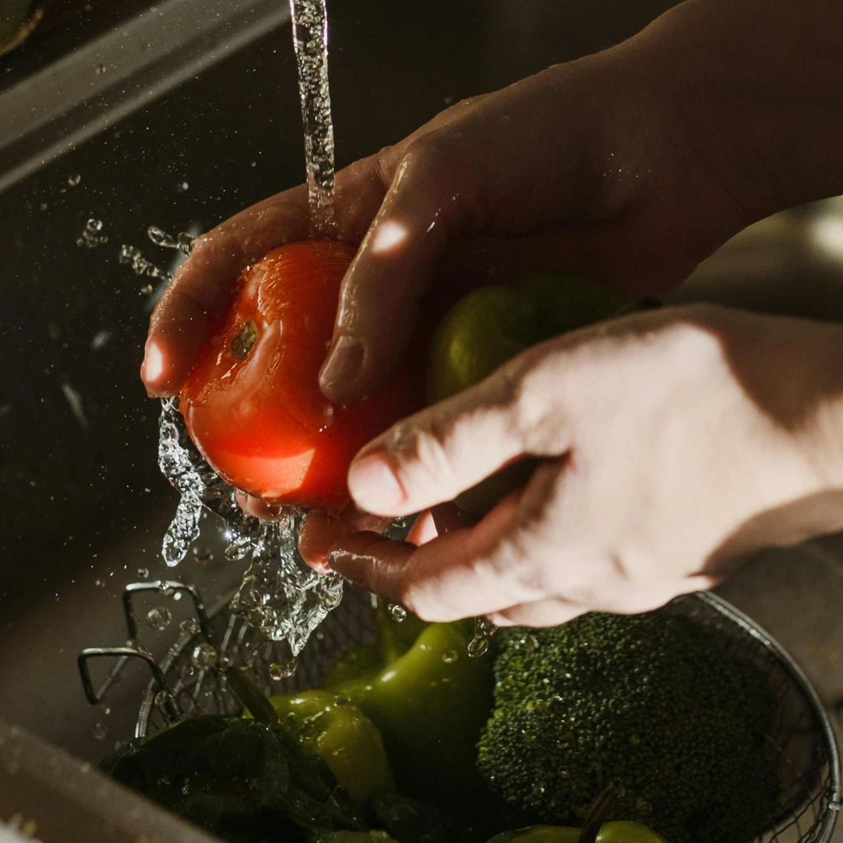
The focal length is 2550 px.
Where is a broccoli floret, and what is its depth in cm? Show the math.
Location: (634, 729)
Endpoints: (496, 689), (773, 768)
Apparent size = √((773 − 496)² + (768 − 689)²) = 288 px
Physical size ≈ 10.9 cm
Distance = focal length × physical size / apparent size = 2550 × 10.9 / 288 = 96.5 cm
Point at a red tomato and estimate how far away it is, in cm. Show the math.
Location: (280, 385)
Endpoints: (284, 500), (289, 245)
Apparent size = √((289 − 284)² + (500 − 245)²) = 255 px
Physical size ≈ 8.4 cm
Distance = focal length × physical size / apparent size = 2550 × 8.4 / 255 = 84.0 cm
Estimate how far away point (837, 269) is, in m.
1.113
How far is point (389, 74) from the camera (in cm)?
104.4
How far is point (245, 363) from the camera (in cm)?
84.4
